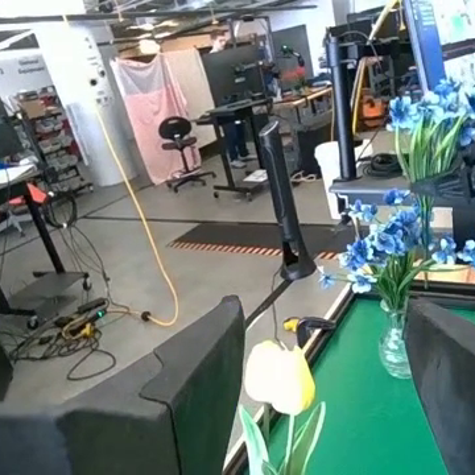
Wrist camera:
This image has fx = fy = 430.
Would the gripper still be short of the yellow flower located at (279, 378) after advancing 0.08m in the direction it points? Yes.
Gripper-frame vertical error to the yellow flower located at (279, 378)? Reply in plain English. The gripper's vertical error to the yellow flower located at (279, 378), expressed in its own frame, is 148mm down.
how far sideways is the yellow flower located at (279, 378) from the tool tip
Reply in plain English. Measured sideways from the fingers, the position of the yellow flower located at (279, 378) is 17mm to the left.
